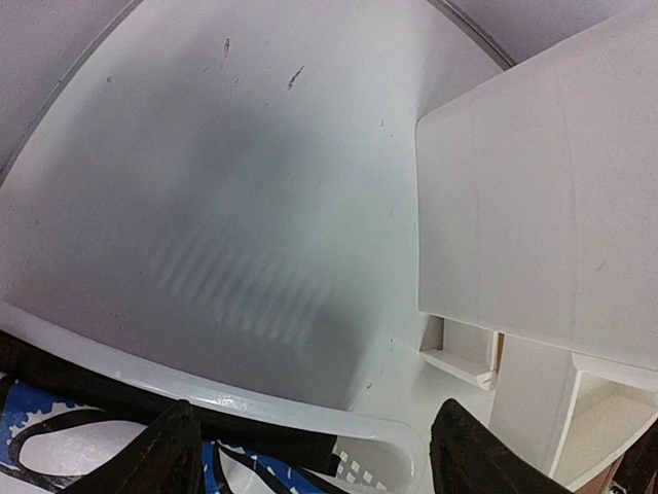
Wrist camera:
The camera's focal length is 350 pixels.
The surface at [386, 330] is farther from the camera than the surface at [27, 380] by 175 millimeters.
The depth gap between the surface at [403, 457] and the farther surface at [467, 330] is 86 millimeters.
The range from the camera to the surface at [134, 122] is 225 millimeters.
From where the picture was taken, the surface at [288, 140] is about 261 millimeters away.
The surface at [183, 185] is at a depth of 236 millimeters.
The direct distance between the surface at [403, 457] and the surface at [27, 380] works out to 198 millimeters.
